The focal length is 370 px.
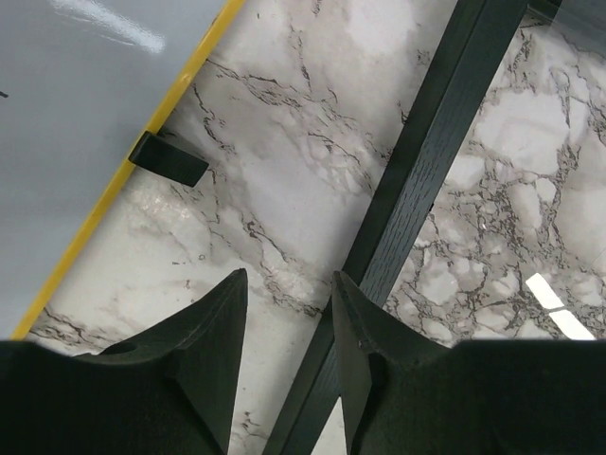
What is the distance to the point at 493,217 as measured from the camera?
212 mm

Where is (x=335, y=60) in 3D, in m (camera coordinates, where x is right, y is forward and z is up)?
(0.013, 0.169, 0.079)

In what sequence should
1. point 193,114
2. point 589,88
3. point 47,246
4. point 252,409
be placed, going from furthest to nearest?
point 252,409 → point 589,88 → point 193,114 → point 47,246

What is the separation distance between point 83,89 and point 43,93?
0.01 meters

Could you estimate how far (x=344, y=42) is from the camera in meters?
0.17

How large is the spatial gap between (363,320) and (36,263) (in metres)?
0.14

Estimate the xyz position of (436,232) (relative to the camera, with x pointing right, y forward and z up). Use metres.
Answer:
(0.074, 0.210, 0.000)

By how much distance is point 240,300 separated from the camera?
127 mm

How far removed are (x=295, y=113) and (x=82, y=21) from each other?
0.305 feet

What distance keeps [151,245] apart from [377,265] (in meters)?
0.11

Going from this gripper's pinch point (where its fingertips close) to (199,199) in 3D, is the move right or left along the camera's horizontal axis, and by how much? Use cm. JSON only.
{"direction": "left", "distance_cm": 4.6}

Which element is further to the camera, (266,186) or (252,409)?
(252,409)

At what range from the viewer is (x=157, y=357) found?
0.209 ft

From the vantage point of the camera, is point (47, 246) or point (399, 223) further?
point (399, 223)

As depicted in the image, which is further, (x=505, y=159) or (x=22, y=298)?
(x=505, y=159)

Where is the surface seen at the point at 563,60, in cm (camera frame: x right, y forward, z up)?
(13.0, 18.5, 8.7)

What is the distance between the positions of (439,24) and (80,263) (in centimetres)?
20.9

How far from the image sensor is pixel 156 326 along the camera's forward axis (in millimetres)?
90

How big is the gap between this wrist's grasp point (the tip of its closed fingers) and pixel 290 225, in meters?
0.05

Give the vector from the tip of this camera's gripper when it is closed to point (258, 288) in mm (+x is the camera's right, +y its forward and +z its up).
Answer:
(-19, 57, -13)

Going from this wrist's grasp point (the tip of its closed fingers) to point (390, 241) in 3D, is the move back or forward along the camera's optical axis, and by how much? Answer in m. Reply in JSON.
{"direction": "forward", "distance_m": 0.031}

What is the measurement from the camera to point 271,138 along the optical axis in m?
0.18

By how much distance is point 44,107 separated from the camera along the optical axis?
0.11m

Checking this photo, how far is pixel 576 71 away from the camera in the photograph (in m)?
0.19

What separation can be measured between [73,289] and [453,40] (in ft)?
0.72

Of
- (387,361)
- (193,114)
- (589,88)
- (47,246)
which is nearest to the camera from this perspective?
(387,361)

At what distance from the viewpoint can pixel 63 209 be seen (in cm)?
14.1
